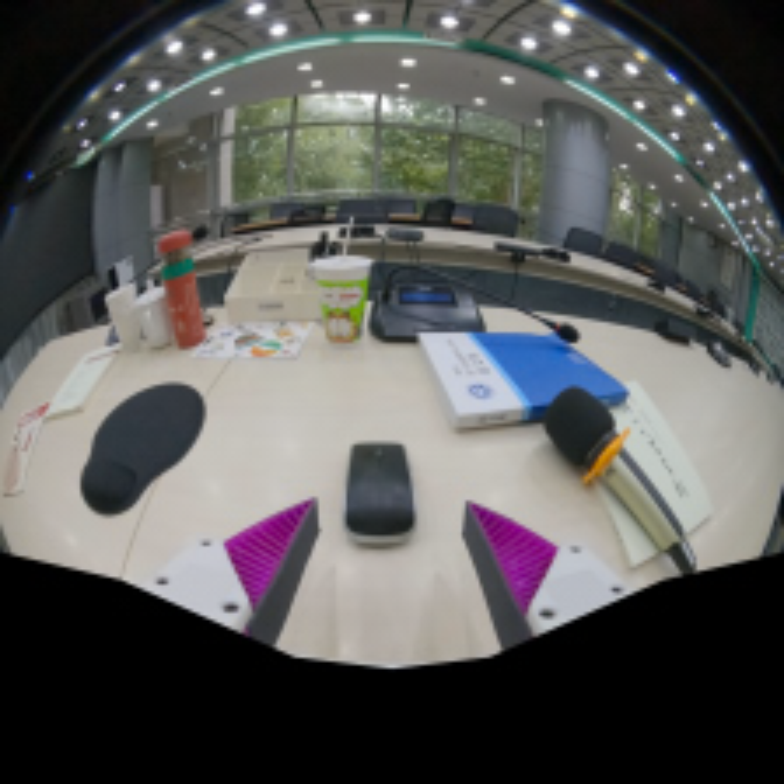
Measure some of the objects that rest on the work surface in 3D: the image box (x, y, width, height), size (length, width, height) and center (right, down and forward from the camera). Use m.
- black computer mouse: [346, 441, 70, 105], [0.095, 0.052, 0.029], [-0.012, 0.087, 0.253] m

